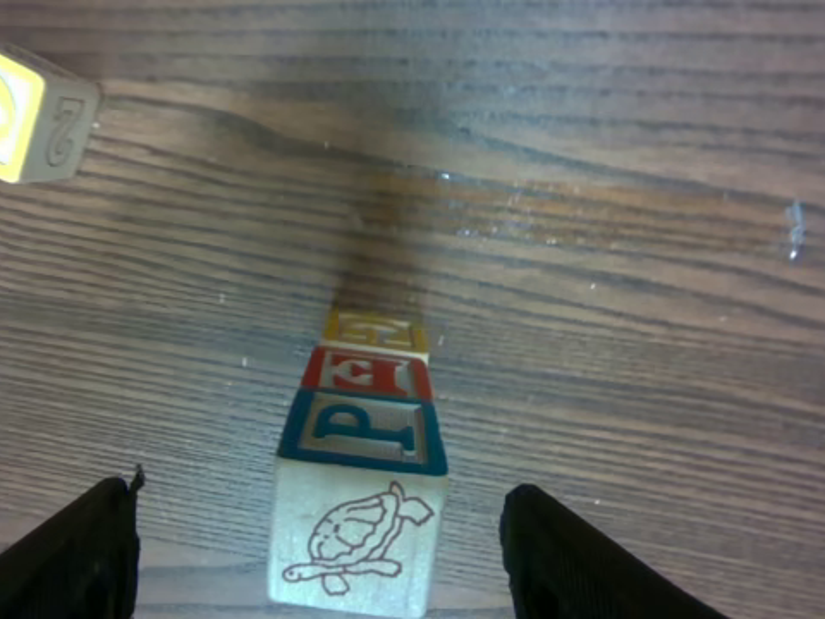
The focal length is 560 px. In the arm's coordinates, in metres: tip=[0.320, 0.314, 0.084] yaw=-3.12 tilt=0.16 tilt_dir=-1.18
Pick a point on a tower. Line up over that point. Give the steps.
Tower: pixel (361, 465)
Going straight down, the gripper lands at: (332, 511)
Offset right in the picture ≈ 0.004 m
Offset up in the picture ≈ 0.009 m
Picture right, in the arm's axes = (cos(yaw), sin(yaw)) = (cos(-3.12), sin(-3.12)) = (-1.000, -0.022)
Picture up, in the arm's axes = (-sin(yaw), cos(yaw)) = (0.022, -1.000)
Move = offset right × picture right + offset up × picture up = 0.004 × (-1.000, -0.022) + 0.009 × (0.022, -1.000) = (-0.004, -0.009) m
New position = tip + move = (0.320, 0.314) + (-0.004, -0.009) = (0.316, 0.305) m
Length of the move = √((-0.004)² + (-0.009)²) = 0.010 m
Already lined up (within 0.02 m)? 0.010 < 0.02, so yes
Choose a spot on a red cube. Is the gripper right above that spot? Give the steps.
Red cube: pixel (370, 372)
Going straight down, the gripper lands at: (332, 511)
Offset right in the picture ≈ 0.005 m
Offset up in the picture ≈ 0.008 m
Picture right, in the arm's axes = (cos(yaw), sin(yaw)) = (cos(-3.12), sin(-3.12)) = (-1.000, -0.022)
Picture up, in the arm's axes = (-sin(yaw), cos(yaw)) = (0.022, -1.000)
Move = offset right × picture right + offset up × picture up = 0.005 × (-1.000, -0.022) + 0.008 × (0.022, -1.000) = (-0.005, -0.008) m
New position = tip + move = (0.320, 0.314) + (-0.005, -0.008) = (0.315, 0.306) m
Length of the move = √((-0.005)² + (-0.008)²) = 0.009 m
Lined up (within 0.02 m)? 0.009 < 0.02, so yes
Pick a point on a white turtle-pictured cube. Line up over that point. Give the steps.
White turtle-pictured cube: pixel (361, 549)
Going straight down, the gripper lands at: (332, 511)
Offset right in the picture ≈ 0.005 m
Offset up in the picture ≈ -0.007 m
Picture right, in the arm's axes = (cos(yaw), sin(yaw)) = (cos(-3.12), sin(-3.12)) = (-1.000, -0.022)
Picture up, in the arm's axes = (-sin(yaw), cos(yaw)) = (0.022, -1.000)
Move = offset right × picture right + offset up × picture up = 0.005 × (-1.000, -0.022) + (-0.007) × (0.022, -1.000) = (-0.005, 0.007) m
New position = tip + move = (0.320, 0.314) + (-0.005, 0.007) = (0.315, 0.321) m
Length of the move = √((-0.005)² + 0.007²) = 0.009 m
Already lined up (within 0.02 m)? 0.009 < 0.02, so yes
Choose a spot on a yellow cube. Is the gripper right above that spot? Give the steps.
Yellow cube: pixel (375, 324)
Going straight down, the gripper lands at: (332, 511)
Offset right in the picture ≈ 0.007 m
Offset up in the picture ≈ 0.008 m
Picture right, in the arm's axes = (cos(yaw), sin(yaw)) = (cos(-3.12), sin(-3.12)) = (-1.000, -0.022)
Picture up, in the arm's axes = (-sin(yaw), cos(yaw)) = (0.022, -1.000)
Move = offset right × picture right + offset up × picture up = 0.007 × (-1.000, -0.022) + 0.008 × (0.022, -1.000) = (-0.007, -0.008) m
New position = tip + move = (0.320, 0.314) + (-0.007, -0.008) = (0.313, 0.306) m
Length of the move = √((-0.007)² + (-0.008)²) = 0.011 m
Lined up (within 0.02 m)? 0.011 < 0.02, so yes
